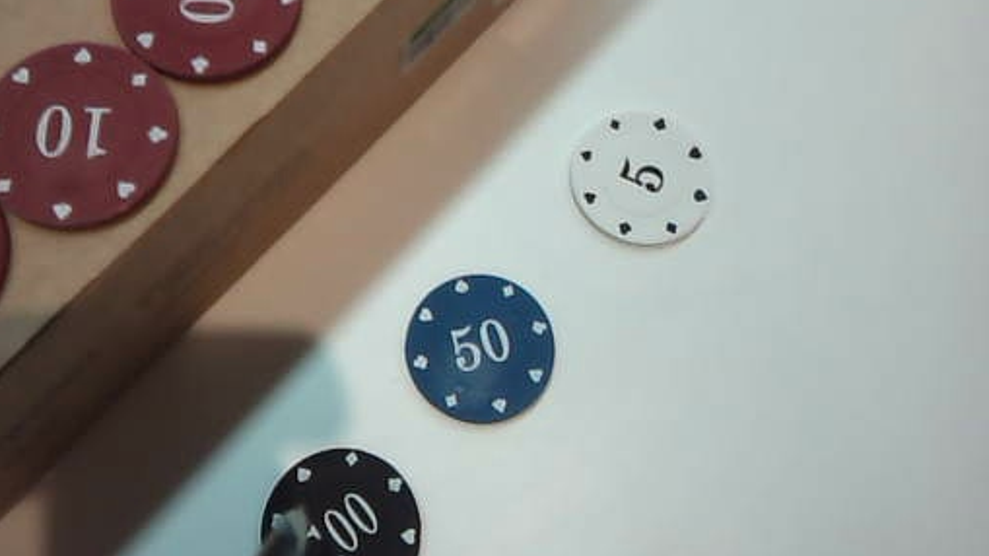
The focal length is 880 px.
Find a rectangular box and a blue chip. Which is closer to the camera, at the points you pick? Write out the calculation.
Rectangular box: at (195, 247), depth ≈ 19.3 cm
Blue chip: at (482, 348), depth ≈ 22.7 cm
Compare the depths: 19.3 < 22.7
Answer: rectangular box
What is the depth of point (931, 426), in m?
0.225
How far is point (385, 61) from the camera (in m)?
0.205
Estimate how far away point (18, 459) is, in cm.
19.7
